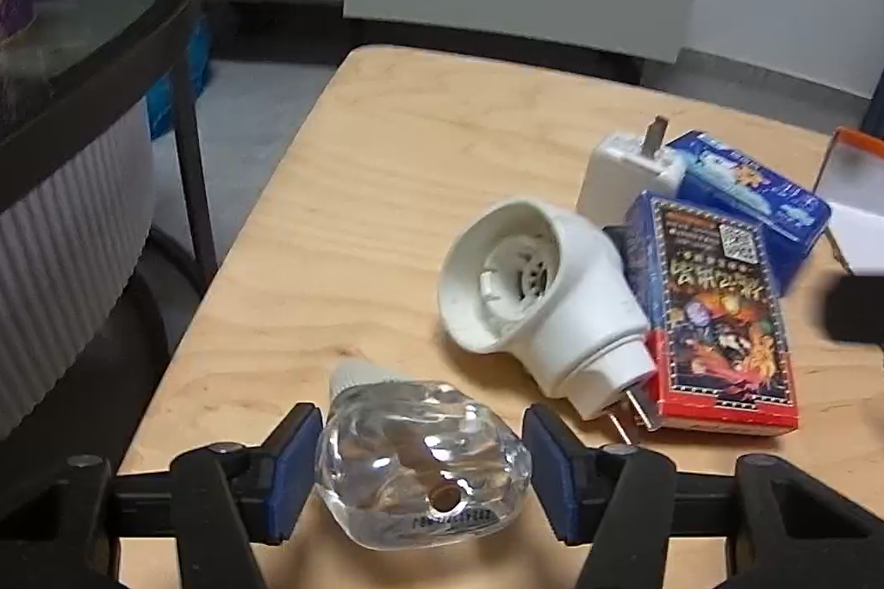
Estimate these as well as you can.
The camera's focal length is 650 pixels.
how long the white plug-in vaporiser at 534,284 is? Give it in centimeters. Round it. Return JSON.
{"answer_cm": 8}
Looking at the picture, what's the actual width of the white plug-in vaporiser at 534,284? Give it in centimeters. Round it. Return JSON.
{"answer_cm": 5}
Please tell me whether the white plug-in vaporiser at 534,284 or the white charger at 625,167 is farther from the camera. Return JSON.
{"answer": "white charger"}
